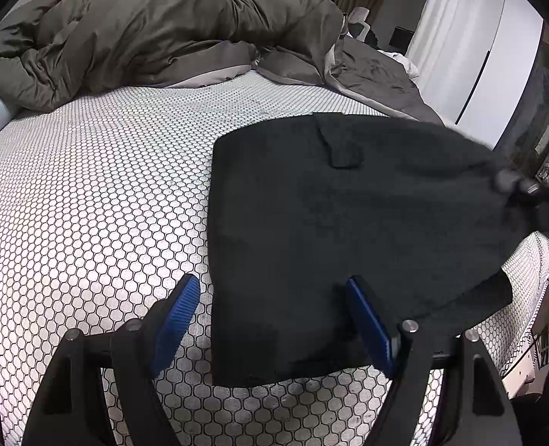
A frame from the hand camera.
What is the range offset of the point at [95, 87] behind the mattress at [88, 212]?
That's about 19.6 centimetres.
Camera-to-rumpled olive-grey duvet at [156, 40] range?
Roughly 34.4 centimetres.
how much further is the point at [100, 193] than the point at [452, 260] from the cam
It's 3.2 centimetres farther away.
What's the camera depth reading for the point at [372, 221]?
Roughly 15.7 centimetres from the viewpoint.
the depth at the point at [283, 160]?
That's 18.0 centimetres.
